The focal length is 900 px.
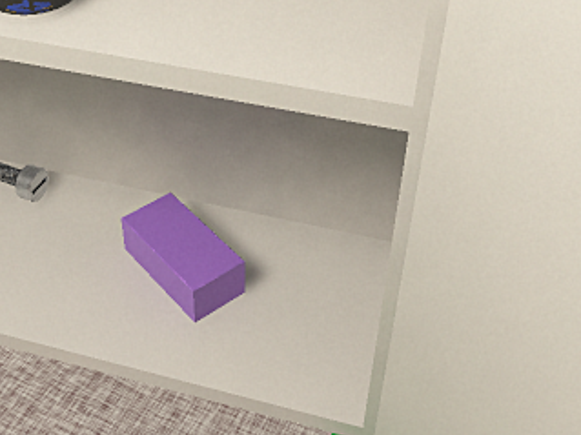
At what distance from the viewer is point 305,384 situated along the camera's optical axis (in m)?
0.649

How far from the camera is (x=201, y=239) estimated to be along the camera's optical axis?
693 millimetres

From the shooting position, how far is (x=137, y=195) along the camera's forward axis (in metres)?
0.778

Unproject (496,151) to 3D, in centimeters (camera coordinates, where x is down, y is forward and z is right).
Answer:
(-2.7, 38.2, 8.5)

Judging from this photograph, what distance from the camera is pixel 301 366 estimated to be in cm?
65.9

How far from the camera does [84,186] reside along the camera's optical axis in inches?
30.87

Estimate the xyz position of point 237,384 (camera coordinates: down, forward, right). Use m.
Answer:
(0.118, 0.646, -0.038)

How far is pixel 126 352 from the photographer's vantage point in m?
0.661

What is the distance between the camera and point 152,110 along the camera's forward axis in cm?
71.6

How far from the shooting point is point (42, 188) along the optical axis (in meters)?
0.767

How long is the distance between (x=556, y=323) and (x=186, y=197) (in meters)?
0.452
